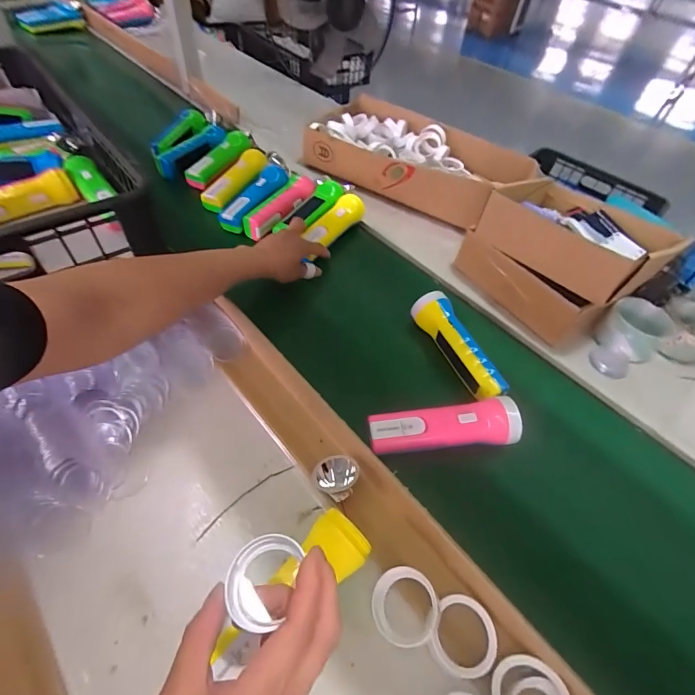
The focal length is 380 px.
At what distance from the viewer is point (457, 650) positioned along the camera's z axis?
1.008 feet

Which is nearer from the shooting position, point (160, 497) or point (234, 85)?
point (160, 497)

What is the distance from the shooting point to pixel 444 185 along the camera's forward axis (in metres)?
0.65

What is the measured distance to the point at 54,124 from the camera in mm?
661

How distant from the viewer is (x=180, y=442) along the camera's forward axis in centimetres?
39.6

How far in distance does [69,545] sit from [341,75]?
6.301ft

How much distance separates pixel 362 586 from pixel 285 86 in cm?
117.0

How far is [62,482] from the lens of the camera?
1.171 ft

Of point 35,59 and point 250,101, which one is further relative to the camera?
point 250,101

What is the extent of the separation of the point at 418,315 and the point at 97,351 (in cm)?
36.7

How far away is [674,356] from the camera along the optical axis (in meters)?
0.56

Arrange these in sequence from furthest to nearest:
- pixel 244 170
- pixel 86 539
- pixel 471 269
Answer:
pixel 244 170 > pixel 471 269 > pixel 86 539

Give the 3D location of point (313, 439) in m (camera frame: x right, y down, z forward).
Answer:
(-0.037, 0.100, 0.416)

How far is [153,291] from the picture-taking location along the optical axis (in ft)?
1.13

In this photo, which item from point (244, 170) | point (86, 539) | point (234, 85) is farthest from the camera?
point (234, 85)

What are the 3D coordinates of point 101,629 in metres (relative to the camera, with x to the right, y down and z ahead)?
(-0.195, 0.223, 0.304)

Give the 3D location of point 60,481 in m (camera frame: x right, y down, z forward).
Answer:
(-0.267, 0.125, 0.357)

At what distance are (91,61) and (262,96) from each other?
0.46 m

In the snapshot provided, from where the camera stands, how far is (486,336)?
0.54m

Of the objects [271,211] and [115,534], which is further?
[271,211]

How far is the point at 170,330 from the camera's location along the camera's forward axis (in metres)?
0.46

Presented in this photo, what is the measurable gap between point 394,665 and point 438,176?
2.135ft

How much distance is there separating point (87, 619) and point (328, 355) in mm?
361
